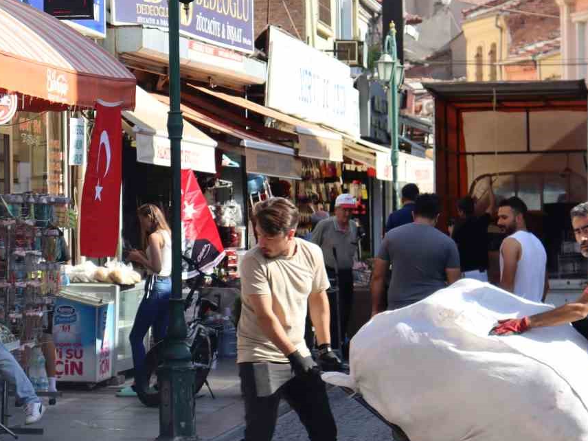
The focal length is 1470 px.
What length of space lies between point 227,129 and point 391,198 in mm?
8574

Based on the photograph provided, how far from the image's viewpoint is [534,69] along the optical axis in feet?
202

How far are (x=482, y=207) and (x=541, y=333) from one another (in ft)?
22.0

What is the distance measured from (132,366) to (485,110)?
258 inches

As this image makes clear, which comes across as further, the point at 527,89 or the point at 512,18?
the point at 512,18

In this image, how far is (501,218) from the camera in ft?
36.1

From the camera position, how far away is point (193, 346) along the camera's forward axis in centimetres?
1350

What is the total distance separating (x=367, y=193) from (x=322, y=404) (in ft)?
83.5

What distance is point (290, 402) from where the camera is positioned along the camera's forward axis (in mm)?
7657

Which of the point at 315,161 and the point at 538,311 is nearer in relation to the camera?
the point at 538,311

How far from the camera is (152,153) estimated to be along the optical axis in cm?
1487

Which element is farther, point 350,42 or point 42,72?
point 350,42

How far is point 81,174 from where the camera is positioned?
716 inches

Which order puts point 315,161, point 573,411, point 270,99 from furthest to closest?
point 315,161
point 270,99
point 573,411

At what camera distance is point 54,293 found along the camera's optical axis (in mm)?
13174

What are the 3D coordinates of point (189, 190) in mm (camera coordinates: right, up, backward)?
(-1179, 338, -16732)

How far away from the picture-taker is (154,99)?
1816cm

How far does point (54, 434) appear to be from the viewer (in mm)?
11671

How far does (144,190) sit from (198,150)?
441cm

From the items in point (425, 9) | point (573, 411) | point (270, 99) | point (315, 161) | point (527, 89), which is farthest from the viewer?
point (425, 9)

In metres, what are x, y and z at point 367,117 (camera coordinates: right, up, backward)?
(1.62, 2.28, -32.40)

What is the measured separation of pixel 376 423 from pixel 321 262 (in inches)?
171

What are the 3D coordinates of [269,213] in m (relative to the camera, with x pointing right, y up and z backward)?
(-0.13, 0.04, -7.66)
